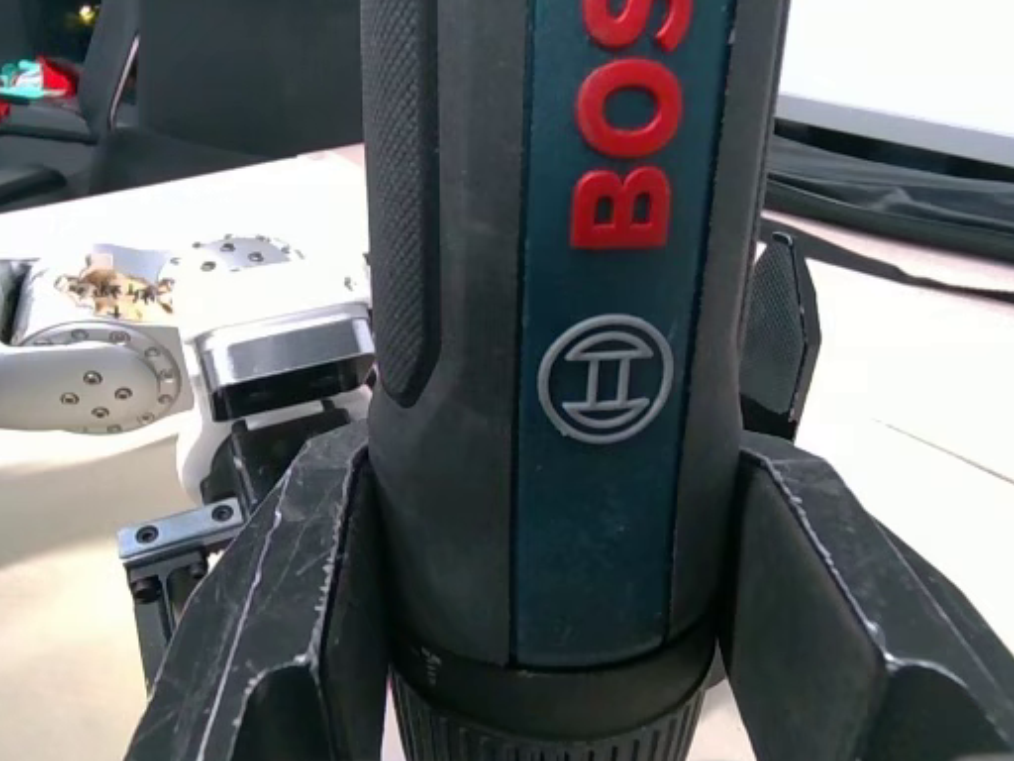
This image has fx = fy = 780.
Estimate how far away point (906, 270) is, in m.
0.515
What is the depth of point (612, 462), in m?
0.067
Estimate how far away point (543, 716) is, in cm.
7.5
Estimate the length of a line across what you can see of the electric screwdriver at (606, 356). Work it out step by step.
True span ~ 3.2 cm
Opposite edges: (379, 356), (737, 356)
Apparent span = 737 - 379 = 358 px
